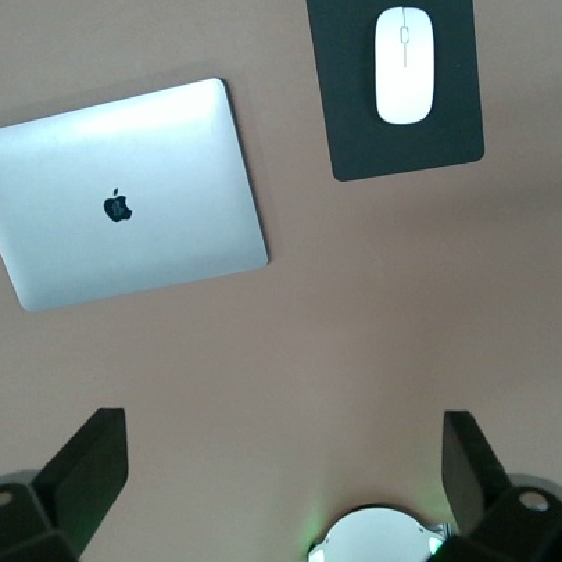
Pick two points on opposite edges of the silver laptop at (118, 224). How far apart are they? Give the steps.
Actual size ~ 21.0 cm
Edge pixels: (91, 108), (134, 290)
Size in the image = sqrt((134 - 91)**2 + (290 - 108)**2) = 187 px
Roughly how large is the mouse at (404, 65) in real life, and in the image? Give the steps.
Actual size ~ 11.3 cm
Edge pixels: (404, 7), (404, 124)
Size in the image = 124 - 7 = 117 px
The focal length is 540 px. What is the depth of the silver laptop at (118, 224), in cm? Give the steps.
Depth = focal length * actual size / size in the image = 540 * 21.0 / 187 = 60.6 cm
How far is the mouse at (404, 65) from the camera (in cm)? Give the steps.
Depth = focal length * actual size / size in the image = 540 * 11.3 / 117 = 52.2 cm
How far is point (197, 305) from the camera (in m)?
0.64
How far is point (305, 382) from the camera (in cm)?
66.7
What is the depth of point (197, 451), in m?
0.70
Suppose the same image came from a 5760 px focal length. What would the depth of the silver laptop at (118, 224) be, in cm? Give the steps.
Depth = focal length * actual size / size in the image = 5760 * 21.0 / 187 = 646.8 cm
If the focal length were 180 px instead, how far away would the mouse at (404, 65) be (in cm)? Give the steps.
Depth = focal length * actual size / size in the image = 180 * 11.3 / 117 = 17.4 cm
